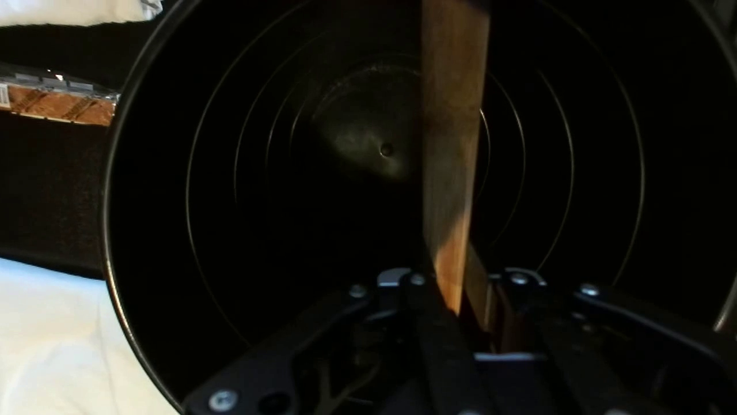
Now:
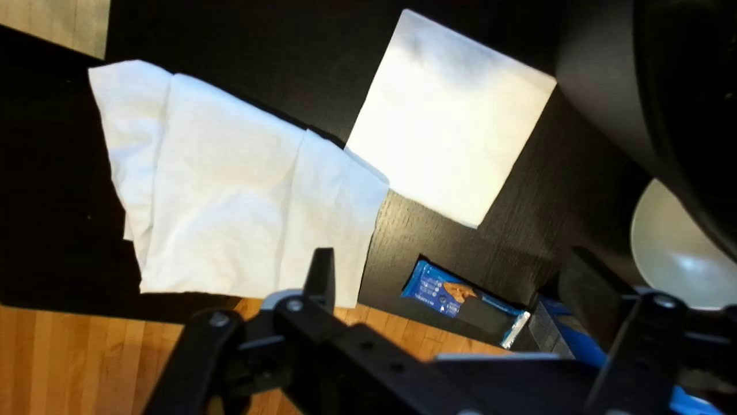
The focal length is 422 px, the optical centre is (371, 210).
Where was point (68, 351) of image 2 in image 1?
out of view
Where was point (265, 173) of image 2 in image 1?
[77, 325]
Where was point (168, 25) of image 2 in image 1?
out of view
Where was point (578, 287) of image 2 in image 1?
on the gripper
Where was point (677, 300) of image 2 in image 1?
on the gripper
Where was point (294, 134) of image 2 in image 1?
[92, 287]
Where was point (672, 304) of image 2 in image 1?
on the gripper
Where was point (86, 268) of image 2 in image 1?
out of view
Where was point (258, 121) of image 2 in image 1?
[53, 284]
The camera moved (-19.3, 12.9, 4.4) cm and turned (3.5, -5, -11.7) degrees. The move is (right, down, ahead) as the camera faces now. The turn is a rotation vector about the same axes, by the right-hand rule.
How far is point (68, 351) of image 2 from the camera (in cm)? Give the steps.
Same point in image 1: out of view, so can't triangulate
Depth ≈ 147.8 cm
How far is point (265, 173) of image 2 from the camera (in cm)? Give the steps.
Same point in image 1: (77, 325)
Lens distortion: small
With the camera's turn undone = (77, 325) rotated by (-3.5, 5, 11.7) degrees = (106, 289)
Disparity in x = 106 − 265 = -159 px
Pixels from centre = 106 − 371 = -265 px
Depth = (focal length × move right − pixels from centre × move ahead) / disparity = (422 × (-19.3) − (-265) × 4.4) / (-159) = (-8144.6 − (-1166)) / (-159) = -6978.6 / (-159) = 43.9 cm
